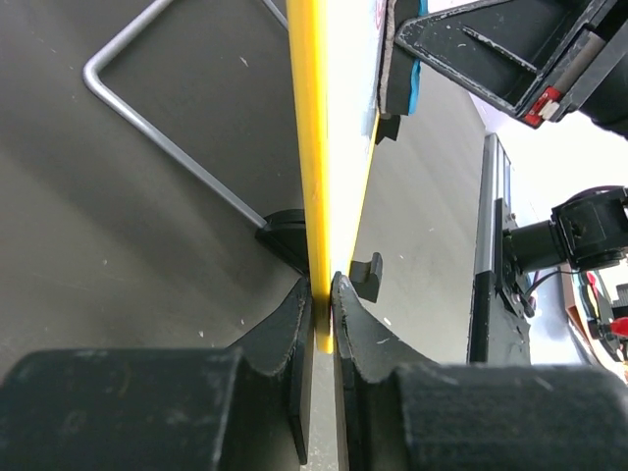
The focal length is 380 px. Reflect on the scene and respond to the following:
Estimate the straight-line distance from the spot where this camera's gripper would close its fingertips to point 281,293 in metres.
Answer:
0.048

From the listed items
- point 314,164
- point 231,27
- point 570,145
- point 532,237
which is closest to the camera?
point 314,164

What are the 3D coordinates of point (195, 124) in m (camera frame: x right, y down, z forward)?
(-0.058, -0.052, 0.179)

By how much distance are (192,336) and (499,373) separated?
0.135 m

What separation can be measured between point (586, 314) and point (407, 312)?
0.756 m

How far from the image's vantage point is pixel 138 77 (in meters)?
0.161

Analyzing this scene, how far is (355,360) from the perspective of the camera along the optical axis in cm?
7.7

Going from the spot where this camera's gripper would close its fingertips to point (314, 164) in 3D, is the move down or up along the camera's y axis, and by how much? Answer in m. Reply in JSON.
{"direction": "up", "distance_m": 0.036}

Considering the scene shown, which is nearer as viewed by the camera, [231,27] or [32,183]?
[32,183]

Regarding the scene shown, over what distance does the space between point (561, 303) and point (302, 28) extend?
0.918m

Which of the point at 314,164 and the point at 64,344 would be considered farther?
the point at 64,344

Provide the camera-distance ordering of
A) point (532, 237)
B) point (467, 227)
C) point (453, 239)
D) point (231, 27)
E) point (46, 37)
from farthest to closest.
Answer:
point (532, 237)
point (467, 227)
point (453, 239)
point (231, 27)
point (46, 37)

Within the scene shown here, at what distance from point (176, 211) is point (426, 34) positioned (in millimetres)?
165

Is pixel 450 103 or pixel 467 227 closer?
pixel 467 227

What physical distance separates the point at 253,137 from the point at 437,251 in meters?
0.222

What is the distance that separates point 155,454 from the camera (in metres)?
0.030

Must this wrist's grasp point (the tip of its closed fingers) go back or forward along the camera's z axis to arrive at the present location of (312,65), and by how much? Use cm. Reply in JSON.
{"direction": "back", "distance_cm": 7.4}

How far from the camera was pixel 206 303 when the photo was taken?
6.21 inches

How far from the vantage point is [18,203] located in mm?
116

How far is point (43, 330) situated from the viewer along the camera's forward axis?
11.2 centimetres

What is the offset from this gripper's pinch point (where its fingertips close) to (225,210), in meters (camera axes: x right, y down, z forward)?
(-0.045, -0.031, 0.029)

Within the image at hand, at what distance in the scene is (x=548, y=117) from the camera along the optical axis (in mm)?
205

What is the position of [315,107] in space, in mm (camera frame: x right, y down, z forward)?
(-1, -27, 81)

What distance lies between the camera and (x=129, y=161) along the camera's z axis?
0.486 ft

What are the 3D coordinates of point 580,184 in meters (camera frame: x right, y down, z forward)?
(0.541, -0.106, 0.785)

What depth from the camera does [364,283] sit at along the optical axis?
0.699ft

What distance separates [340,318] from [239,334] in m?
0.075
